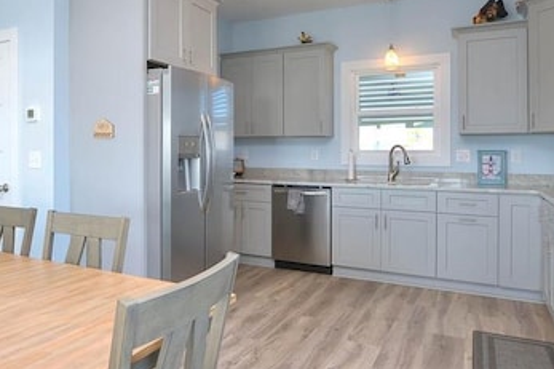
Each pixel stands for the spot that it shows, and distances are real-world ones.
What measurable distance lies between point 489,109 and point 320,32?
1.85m

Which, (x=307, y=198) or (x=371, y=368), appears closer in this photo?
(x=371, y=368)

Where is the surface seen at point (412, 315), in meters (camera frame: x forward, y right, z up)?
(3.80, 0.97, -0.96)

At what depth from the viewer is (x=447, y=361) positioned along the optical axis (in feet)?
9.86

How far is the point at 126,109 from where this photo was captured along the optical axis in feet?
10.2

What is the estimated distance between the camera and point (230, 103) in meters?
4.00

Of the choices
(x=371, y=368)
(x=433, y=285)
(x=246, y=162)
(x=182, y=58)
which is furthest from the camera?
(x=246, y=162)

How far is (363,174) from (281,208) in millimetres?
951

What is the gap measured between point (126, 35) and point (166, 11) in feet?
1.24

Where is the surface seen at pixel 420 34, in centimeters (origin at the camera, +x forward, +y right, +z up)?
(502, 136, 146)

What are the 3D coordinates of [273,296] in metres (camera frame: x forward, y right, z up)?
(4.10, -0.05, -0.93)

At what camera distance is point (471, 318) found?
379cm

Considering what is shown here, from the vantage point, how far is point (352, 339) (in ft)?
10.7

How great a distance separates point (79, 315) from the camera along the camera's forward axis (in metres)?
1.27

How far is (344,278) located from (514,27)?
2593mm

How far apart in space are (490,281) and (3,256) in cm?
376

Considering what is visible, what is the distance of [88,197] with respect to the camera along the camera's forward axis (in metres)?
3.24

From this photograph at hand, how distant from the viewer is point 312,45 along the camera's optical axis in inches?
202

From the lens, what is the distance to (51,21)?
3.15m

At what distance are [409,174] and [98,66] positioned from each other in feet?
10.6

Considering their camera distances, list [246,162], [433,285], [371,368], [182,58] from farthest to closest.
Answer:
[246,162]
[433,285]
[182,58]
[371,368]

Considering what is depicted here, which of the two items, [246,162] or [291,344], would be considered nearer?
[291,344]
